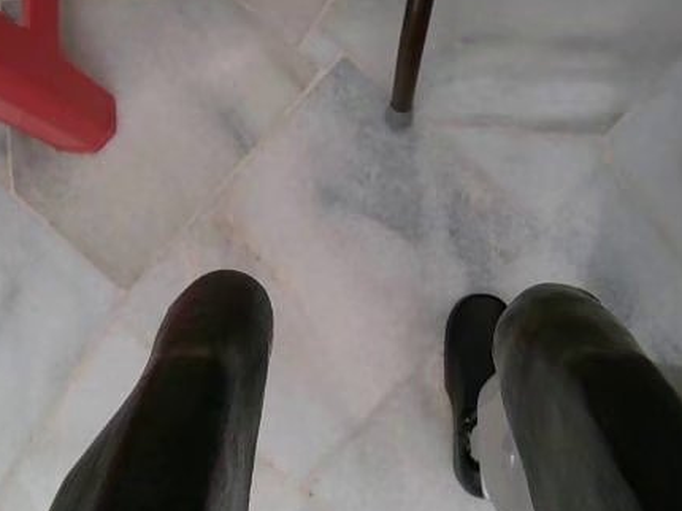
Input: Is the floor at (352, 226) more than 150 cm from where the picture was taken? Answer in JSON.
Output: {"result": false}
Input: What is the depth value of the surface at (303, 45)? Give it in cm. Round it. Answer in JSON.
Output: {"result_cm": 65}
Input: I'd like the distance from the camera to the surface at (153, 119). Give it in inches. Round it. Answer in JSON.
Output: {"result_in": 26}
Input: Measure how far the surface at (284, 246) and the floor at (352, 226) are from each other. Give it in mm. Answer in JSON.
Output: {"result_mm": 72}
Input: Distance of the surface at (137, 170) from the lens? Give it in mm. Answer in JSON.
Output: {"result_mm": 663}
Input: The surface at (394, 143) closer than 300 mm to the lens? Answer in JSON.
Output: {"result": false}
